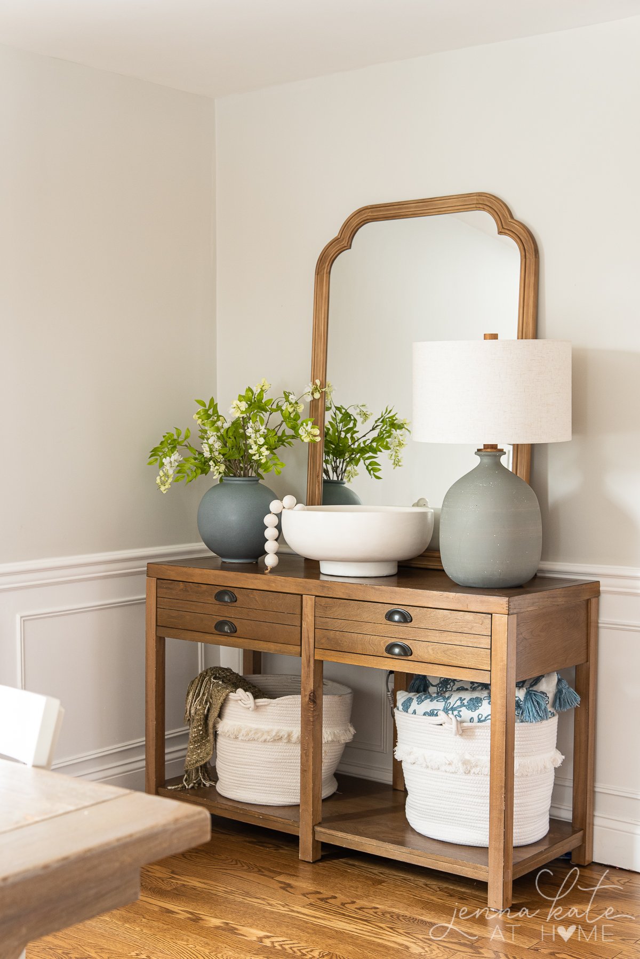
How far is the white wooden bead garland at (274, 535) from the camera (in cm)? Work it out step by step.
Opposite edges: (299, 503), (267, 572)
Actual span ≈ 24.6 cm
Apparent span = √((299 − 267)² + (572 − 503)²) = 76 px
Focal length ≈ 990 px
Distance from the camera = focal length × actual span / apparent span = 990 × 24.6 / 76 = 320.4 cm
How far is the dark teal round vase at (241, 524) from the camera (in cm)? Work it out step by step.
Opposite edges: (238, 477), (238, 562)
Actual span ≈ 28.6 cm
Apparent span = 562 − 477 = 85 px
Distance from the camera = focal length × actual span / apparent span = 990 × 28.6 / 85 = 333.1 cm
